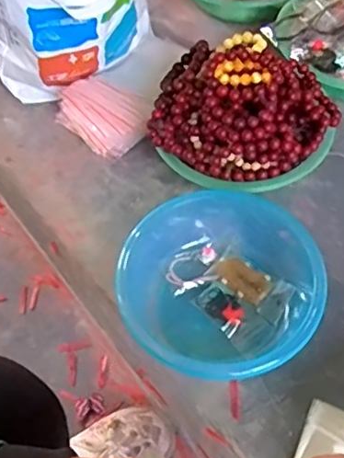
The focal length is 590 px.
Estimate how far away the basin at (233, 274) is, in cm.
67.4
